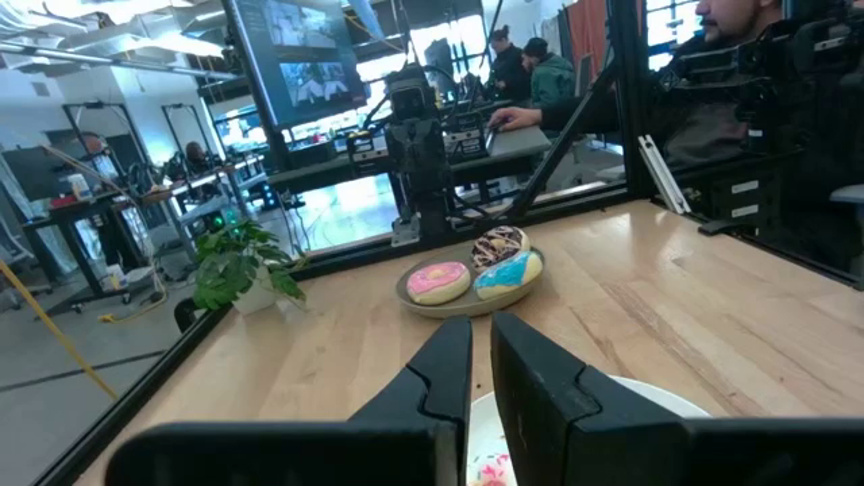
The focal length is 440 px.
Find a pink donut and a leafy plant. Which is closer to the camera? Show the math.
Pink donut: at (439, 282), depth: about 52.6 cm
Leafy plant: at (238, 249), depth: about 64.3 cm
Compare the depths: 52.6 < 64.3
Closer to the camera: pink donut
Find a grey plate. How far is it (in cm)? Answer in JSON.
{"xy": [466, 305], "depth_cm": 48.5}
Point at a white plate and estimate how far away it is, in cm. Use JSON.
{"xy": [490, 467], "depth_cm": 29.3}
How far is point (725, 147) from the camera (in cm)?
74.0
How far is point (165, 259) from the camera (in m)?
3.574
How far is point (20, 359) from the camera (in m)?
2.843
